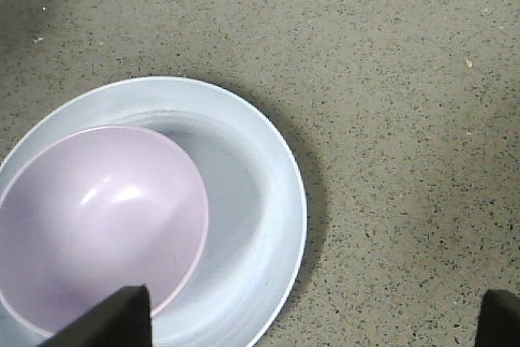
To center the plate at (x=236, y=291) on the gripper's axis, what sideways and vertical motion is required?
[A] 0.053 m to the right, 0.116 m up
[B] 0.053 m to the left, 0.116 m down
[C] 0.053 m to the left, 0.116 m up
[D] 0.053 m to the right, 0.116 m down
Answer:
B
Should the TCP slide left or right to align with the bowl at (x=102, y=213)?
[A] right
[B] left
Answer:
B
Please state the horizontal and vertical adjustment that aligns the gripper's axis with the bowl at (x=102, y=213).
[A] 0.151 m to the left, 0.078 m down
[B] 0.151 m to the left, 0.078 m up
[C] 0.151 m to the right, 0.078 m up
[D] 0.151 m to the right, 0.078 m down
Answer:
A
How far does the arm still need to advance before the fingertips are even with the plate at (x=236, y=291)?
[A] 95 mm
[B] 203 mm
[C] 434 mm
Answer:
B
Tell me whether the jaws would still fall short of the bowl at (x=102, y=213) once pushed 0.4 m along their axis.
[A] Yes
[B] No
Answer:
B
